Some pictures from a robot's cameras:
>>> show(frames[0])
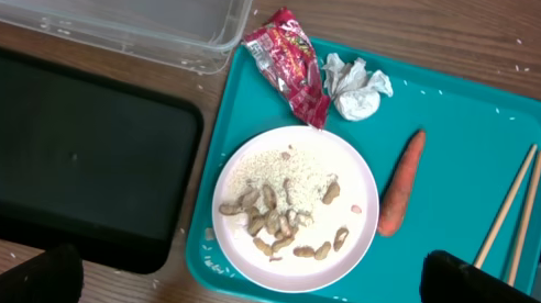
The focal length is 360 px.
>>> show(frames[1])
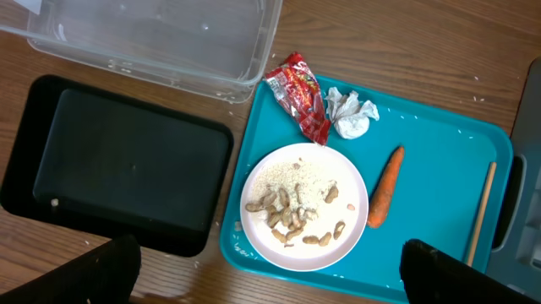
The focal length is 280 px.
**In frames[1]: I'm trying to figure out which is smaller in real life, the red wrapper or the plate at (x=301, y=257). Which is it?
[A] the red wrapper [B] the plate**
[A]

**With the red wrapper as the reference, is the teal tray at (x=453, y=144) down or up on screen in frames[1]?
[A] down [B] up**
[A]

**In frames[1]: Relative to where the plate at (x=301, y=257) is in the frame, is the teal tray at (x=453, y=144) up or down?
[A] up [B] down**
[A]

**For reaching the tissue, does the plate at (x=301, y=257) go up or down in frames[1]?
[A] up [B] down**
[A]

